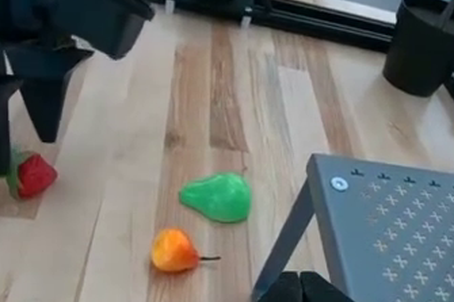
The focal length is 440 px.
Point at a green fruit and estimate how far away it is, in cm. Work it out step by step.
Pixel: (217, 194)
Endpoints: (179, 197), (250, 197)
Size in pixels = 250 - 179 = 71 px
True size ~ 6.0 cm
Depth = focal length * true size / size in pixels = 440 * 6.0 / 71 = 37.2 cm
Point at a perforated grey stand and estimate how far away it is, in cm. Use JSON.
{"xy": [397, 213], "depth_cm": 22.4}
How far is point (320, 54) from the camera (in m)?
0.628
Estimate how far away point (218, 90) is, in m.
0.502
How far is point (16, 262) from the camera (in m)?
0.300
